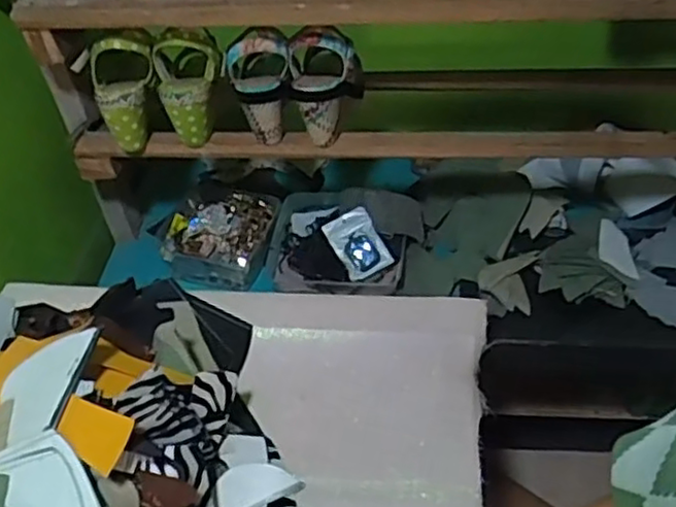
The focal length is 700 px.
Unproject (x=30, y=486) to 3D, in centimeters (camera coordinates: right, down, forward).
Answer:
(-25.7, 19.6, 60.0)

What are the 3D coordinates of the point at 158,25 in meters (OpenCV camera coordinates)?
(-0.207, -0.264, 0.814)

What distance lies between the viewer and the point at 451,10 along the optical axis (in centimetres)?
75.4

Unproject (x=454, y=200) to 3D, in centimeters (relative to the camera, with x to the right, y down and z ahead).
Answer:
(18.5, -8.4, 110.5)

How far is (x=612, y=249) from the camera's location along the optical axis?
1021 mm

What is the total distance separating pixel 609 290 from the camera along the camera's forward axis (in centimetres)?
99.2

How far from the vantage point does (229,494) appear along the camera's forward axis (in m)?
0.71

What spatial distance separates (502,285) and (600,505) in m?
0.60

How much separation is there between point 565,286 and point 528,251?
0.270 ft

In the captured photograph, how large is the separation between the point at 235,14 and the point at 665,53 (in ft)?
2.24

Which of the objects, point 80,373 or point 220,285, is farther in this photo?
point 220,285

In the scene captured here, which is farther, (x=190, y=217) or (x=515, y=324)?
(x=190, y=217)

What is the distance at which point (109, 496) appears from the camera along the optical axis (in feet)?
2.05

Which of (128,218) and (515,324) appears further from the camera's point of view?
(128,218)

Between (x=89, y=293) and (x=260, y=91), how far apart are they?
33.8 centimetres

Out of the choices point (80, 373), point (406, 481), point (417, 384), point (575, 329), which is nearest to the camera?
point (80, 373)

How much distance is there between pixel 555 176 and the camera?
3.730 ft

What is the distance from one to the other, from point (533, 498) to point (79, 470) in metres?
0.98

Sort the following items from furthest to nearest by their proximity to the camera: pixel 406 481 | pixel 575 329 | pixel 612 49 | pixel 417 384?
pixel 612 49
pixel 575 329
pixel 417 384
pixel 406 481

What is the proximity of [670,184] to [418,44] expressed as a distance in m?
0.46

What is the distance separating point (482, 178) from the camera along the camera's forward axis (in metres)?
1.11

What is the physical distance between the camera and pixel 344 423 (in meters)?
0.78

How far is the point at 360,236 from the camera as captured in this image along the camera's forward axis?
1.01 m
